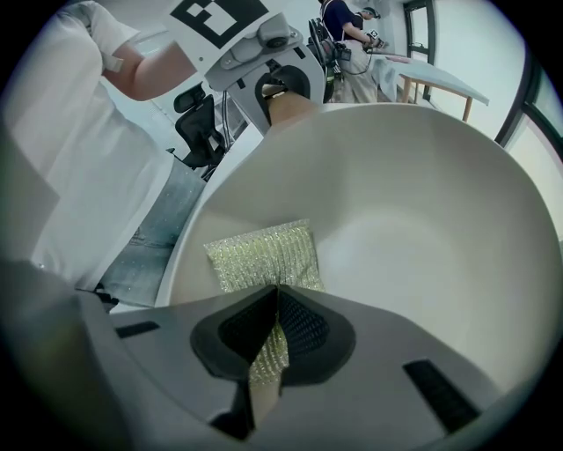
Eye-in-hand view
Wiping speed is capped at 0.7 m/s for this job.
Roughly how far is the surface at column 349, row 177 from the surface at column 354, row 187 in the actual scene?
0.013 m

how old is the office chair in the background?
Can't tell from a photo.

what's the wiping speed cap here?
The wiping speed is capped at 0.7 m/s.

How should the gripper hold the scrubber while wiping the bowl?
Pinch it firmly enough that it doesn't slip, and wipe with light pressure so the bowl doesn't shift.

How far away from the viewer does the black office chair near column 199, row 122 sit?
0.912 m

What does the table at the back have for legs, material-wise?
Looks like wood.

How far is the glittery green-gold scrubber near column 263, row 253 from me, looking through this camera?
0.120 m

Say how far the glittery green-gold scrubber near column 263, row 253 is from the black office chair near column 199, row 122.
1.399 m

